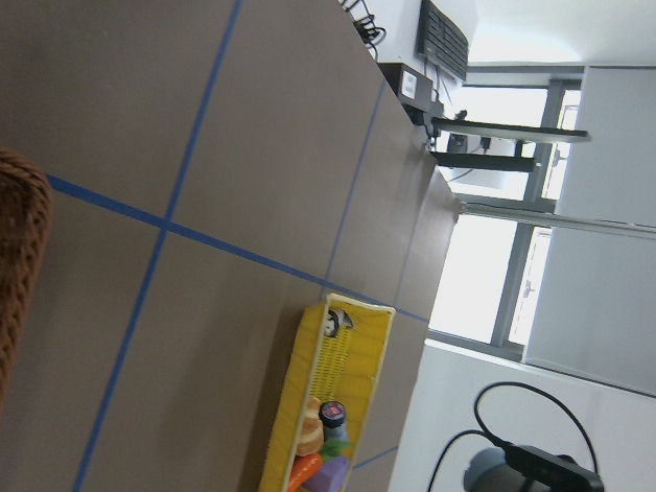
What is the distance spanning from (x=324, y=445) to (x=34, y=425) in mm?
550

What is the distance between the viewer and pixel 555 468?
1.451 feet

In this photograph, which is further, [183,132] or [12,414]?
[183,132]

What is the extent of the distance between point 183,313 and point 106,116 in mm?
232

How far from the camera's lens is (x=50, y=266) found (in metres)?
0.407

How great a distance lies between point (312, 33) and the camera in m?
0.684

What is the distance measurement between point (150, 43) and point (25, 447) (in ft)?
1.242

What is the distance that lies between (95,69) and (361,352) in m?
0.720

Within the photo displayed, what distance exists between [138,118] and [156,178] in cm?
6.1

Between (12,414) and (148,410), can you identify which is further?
(148,410)

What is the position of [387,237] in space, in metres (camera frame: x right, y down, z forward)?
(0.130, -0.018, 1.073)

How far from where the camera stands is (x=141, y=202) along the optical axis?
0.477 m

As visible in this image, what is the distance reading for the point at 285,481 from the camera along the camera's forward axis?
2.355 feet

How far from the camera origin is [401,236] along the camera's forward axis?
1152mm

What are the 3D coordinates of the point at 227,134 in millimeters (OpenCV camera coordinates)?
(-118, -131, 568)

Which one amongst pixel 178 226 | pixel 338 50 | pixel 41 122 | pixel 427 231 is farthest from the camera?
pixel 427 231

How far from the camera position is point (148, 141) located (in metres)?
0.473

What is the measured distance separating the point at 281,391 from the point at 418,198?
0.632 metres

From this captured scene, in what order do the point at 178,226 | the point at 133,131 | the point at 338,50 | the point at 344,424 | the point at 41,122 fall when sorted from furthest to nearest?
the point at 344,424 → the point at 338,50 → the point at 178,226 → the point at 133,131 → the point at 41,122

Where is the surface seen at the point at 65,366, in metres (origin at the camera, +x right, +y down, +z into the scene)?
(-0.237, 0.108, 0.435)

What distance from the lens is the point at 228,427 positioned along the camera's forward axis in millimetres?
671

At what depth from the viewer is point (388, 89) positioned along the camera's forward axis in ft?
3.067
